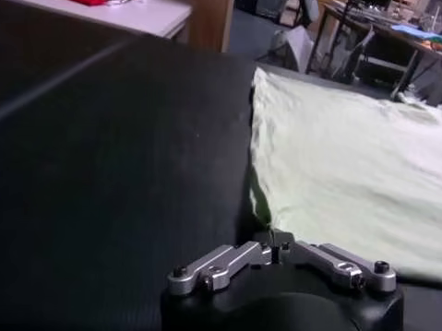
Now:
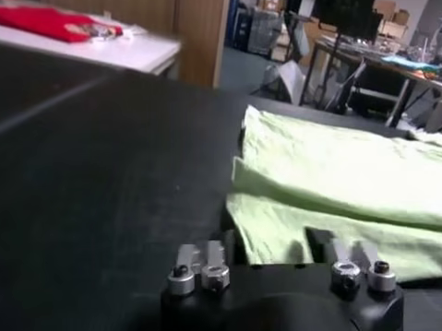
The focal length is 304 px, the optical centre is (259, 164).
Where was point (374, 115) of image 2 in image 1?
[380, 85]
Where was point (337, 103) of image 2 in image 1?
[343, 72]
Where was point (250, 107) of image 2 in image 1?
[258, 69]
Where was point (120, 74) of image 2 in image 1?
[138, 37]
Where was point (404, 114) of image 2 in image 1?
[411, 85]
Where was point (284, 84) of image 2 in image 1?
[292, 50]
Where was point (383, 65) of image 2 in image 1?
[391, 34]
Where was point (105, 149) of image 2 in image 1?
[137, 104]
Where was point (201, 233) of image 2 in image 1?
[217, 169]
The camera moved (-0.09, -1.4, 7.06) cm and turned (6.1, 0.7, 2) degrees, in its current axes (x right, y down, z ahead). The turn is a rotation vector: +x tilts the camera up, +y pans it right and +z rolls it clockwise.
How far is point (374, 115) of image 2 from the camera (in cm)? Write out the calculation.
In image 1: (380, 85)
Lens distortion: small
Without the rotation = (380, 85) rotated by (-6.1, -0.7, -2) degrees = (371, 115)
Disparity in x = 371 − 374 = -3 px, too small to triangulate
Depth ≈ 385.1 cm
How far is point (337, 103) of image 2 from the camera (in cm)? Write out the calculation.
In image 1: (343, 72)
Lens distortion: small
Without the rotation = (343, 72) rotated by (-6.1, -0.7, -2) degrees = (334, 104)
Disparity in x = 334 − 337 = -3 px, too small to triangulate
Depth ≈ 227.1 cm
